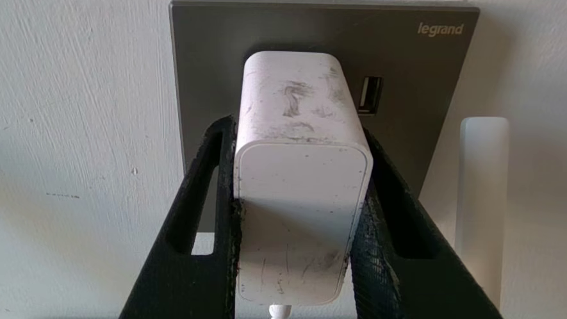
length estimate for the white adapter: 7.4 cm.
width across the white adapter: 3.1 cm.
farther target (the dark grey wall socket, the white adapter): The dark grey wall socket.
